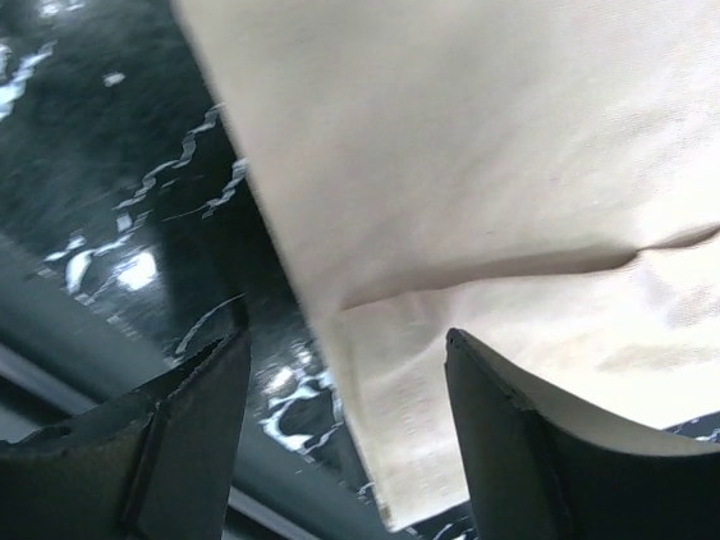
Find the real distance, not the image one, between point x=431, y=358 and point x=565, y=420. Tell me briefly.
distance from point x=431, y=358 to point x=565, y=420 is roughly 0.10m

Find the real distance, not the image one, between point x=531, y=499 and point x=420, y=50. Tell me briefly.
distance from point x=531, y=499 to point x=420, y=50 is roughly 0.11m

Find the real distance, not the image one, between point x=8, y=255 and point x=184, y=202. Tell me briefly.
distance from point x=8, y=255 to point x=184, y=202 is roughly 0.05m

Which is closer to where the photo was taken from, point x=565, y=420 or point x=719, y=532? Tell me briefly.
Between point x=565, y=420 and point x=719, y=532, the one closer to the camera is point x=719, y=532.

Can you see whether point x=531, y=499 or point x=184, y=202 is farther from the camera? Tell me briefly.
Of point x=531, y=499 and point x=184, y=202, the one with the larger depth is point x=184, y=202.

